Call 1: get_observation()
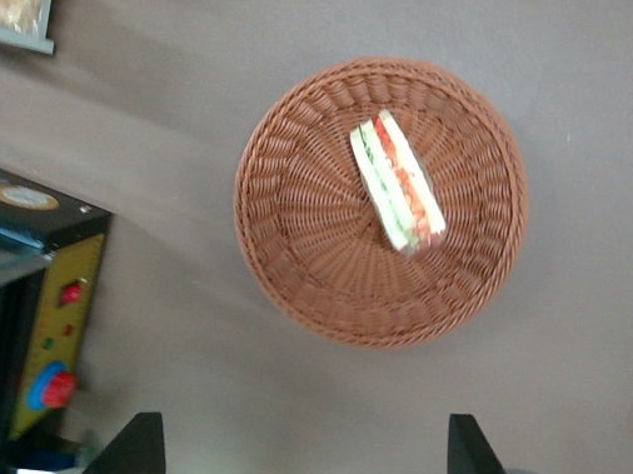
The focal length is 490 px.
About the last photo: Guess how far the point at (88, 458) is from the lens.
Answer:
Approx. 0.653 m
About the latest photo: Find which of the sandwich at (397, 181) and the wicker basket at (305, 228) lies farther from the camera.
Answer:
The wicker basket
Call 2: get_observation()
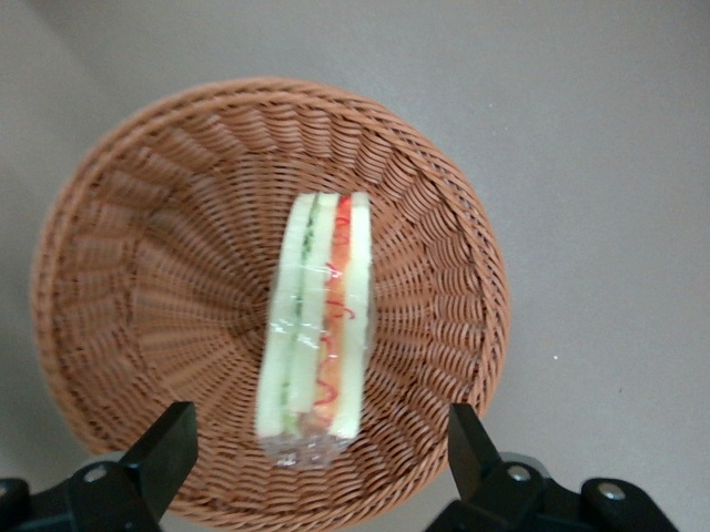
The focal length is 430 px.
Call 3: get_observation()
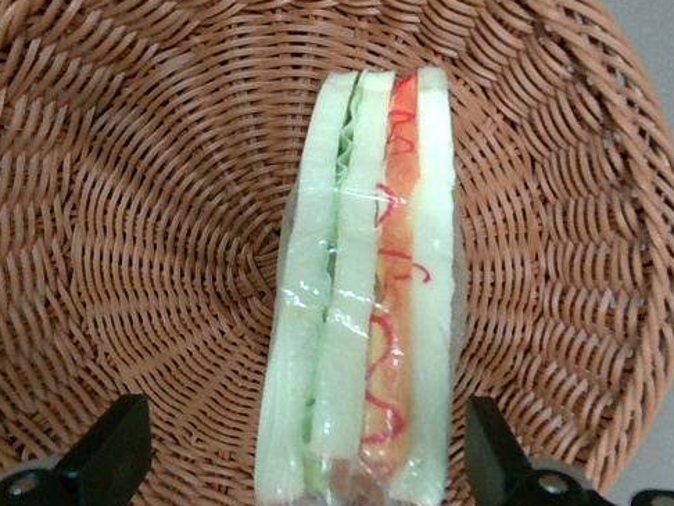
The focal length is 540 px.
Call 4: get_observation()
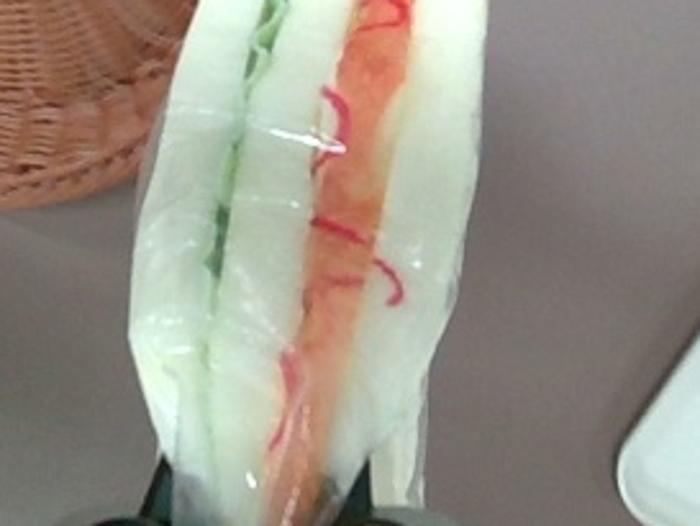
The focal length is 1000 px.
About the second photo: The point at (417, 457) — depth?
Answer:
Approx. 0.290 m
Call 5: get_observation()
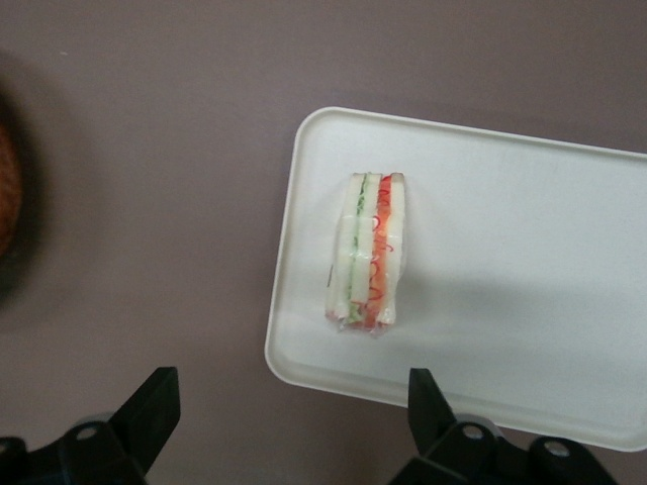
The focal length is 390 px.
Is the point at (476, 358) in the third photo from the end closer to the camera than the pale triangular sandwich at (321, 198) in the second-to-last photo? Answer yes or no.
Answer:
No
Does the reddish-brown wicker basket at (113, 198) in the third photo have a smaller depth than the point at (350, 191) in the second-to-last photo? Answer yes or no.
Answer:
No
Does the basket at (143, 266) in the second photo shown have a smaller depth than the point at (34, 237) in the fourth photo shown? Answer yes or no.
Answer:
Yes
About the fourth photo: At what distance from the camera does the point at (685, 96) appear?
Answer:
Approx. 0.460 m
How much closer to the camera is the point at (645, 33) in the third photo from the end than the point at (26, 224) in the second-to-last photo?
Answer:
0.293 m
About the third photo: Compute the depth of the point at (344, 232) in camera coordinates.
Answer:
Approx. 0.158 m
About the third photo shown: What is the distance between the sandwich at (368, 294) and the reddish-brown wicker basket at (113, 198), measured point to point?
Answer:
Approx. 0.148 m
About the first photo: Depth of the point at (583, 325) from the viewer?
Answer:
Approx. 0.537 m
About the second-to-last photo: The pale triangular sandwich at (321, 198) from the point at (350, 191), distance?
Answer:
Approx. 0.004 m
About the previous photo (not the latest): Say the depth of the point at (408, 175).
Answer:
Approx. 0.146 m
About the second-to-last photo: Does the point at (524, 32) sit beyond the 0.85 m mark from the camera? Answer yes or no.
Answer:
No
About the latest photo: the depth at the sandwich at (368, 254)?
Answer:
Approx. 0.298 m
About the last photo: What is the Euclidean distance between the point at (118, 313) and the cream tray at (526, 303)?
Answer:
Approx. 0.405 m
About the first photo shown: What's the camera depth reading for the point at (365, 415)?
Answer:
Approx. 0.598 m
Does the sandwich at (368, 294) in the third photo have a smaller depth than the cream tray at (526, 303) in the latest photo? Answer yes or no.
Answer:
Yes
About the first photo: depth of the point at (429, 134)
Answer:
Approx. 0.502 m
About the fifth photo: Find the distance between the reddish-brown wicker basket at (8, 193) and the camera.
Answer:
Approx. 0.356 m
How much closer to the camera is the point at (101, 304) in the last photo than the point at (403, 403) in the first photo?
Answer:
0.178 m
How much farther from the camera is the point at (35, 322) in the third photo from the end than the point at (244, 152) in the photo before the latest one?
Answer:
0.097 m
